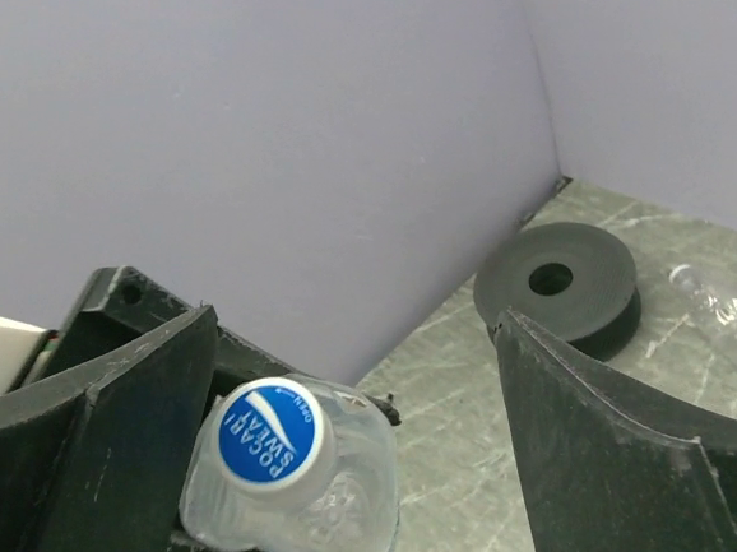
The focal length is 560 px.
**Question:** Before the grasp: does the blue-and-white label located at (268, 420) fit within a 1 centimeter grip aperture? (Y/N)
**Answer:** N

**Question:** Depth estimate for the blue-and-white label located at (268, 420), please. (in cm) Tell me briefly.
**Answer:** Close to 13.9 centimeters.

